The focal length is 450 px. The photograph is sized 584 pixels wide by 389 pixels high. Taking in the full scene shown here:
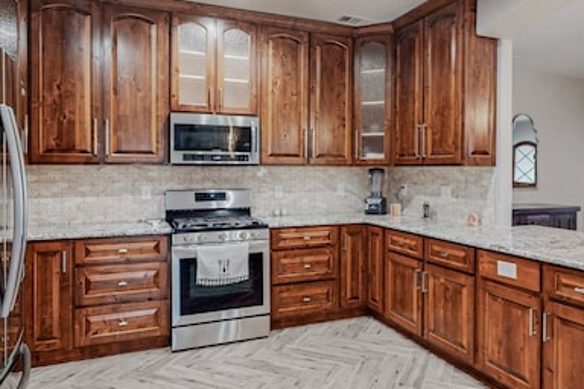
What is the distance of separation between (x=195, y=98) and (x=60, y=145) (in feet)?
3.69

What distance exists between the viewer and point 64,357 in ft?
10.5

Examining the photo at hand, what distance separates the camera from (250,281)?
3.64 meters

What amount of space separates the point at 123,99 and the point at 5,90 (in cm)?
198

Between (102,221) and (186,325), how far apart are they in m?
1.14

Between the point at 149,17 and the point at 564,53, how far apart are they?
4.70 meters

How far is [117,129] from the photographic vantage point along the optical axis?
346 centimetres

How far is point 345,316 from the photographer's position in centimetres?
416

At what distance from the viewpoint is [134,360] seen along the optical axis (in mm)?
3256

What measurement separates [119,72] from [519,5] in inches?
116

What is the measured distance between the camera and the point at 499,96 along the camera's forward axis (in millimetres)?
3516

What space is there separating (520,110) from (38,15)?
5.76 meters

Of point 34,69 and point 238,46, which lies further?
point 238,46

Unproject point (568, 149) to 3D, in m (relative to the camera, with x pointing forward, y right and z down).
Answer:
(6.49, 3.90, -0.65)

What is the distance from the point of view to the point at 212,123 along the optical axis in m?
3.71

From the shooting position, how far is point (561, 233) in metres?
3.21

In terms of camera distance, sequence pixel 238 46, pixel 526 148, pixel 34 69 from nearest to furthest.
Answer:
1. pixel 34 69
2. pixel 238 46
3. pixel 526 148

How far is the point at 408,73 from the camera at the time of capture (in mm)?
3982

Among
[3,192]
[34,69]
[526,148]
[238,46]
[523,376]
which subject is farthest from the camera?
[526,148]

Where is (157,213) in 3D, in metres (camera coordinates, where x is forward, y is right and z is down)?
(3.90, -1.20, 0.16)

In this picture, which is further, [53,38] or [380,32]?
[380,32]

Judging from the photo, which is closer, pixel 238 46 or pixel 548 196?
pixel 238 46

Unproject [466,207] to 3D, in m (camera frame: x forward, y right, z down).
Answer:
(3.85, 1.46, 0.10)
